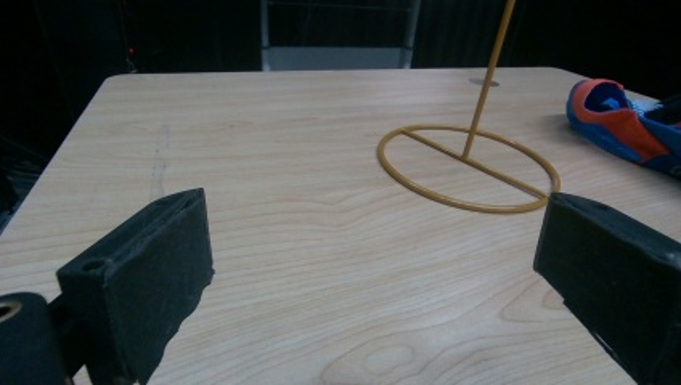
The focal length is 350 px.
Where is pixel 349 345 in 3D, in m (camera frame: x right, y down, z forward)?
(0.004, 0.070, 0.160)

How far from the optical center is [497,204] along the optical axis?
26.7 centimetres

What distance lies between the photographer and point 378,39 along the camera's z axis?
1.98 metres

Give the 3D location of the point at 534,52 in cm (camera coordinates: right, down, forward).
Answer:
(81.2, -59.3, 145.4)

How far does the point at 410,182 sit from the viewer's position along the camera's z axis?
278 mm

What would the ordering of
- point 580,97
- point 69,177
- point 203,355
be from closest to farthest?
1. point 203,355
2. point 69,177
3. point 580,97

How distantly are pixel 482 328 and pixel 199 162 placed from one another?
0.24 meters

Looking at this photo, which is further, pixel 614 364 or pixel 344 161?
pixel 344 161

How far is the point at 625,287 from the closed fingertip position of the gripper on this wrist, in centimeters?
6.6

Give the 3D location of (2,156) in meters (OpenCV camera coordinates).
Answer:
(-1.092, -0.118, 1.119)

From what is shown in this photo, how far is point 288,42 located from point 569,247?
193.0 cm

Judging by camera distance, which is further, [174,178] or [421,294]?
[174,178]

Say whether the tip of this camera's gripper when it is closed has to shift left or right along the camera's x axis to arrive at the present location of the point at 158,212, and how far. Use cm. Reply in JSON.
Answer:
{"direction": "left", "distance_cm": 5.0}

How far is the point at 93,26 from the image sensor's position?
1113mm

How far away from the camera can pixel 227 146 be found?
12.53 inches

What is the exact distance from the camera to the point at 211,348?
15.4 centimetres

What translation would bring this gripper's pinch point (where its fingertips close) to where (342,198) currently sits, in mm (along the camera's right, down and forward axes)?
(-8, -4, 147)

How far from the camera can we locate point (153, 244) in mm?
67

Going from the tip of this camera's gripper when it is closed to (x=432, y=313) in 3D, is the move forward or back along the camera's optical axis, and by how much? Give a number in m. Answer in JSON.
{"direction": "forward", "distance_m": 0.065}

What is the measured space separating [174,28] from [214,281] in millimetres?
1779

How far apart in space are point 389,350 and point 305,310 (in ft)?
0.15

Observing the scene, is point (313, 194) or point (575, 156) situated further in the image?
point (575, 156)

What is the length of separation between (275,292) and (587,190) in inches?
10.89

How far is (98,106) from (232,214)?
0.26 meters

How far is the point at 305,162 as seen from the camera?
303 mm

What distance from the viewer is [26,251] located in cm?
19.7

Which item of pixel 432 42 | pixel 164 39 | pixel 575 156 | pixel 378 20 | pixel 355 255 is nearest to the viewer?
pixel 355 255
